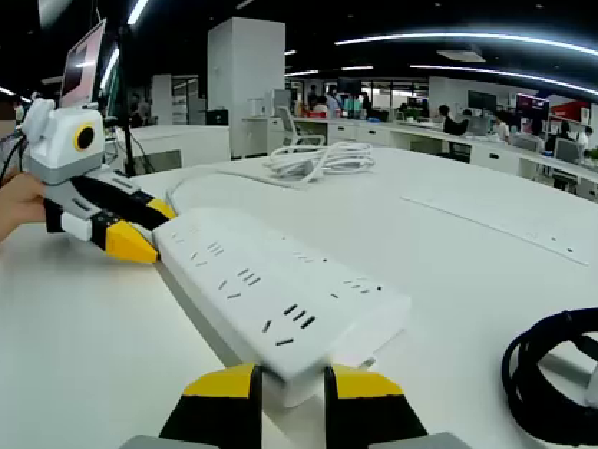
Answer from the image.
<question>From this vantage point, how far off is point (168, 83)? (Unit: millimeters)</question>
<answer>5319 millimeters</answer>
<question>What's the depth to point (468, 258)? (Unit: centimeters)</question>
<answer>25.9 centimeters</answer>
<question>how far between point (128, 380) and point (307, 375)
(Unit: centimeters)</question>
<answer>9.6 centimeters</answer>
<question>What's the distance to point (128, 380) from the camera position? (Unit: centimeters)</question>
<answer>12.6 centimeters</answer>
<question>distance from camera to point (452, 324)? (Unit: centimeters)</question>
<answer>17.3 centimeters</answer>
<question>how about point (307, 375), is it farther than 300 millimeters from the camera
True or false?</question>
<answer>False</answer>
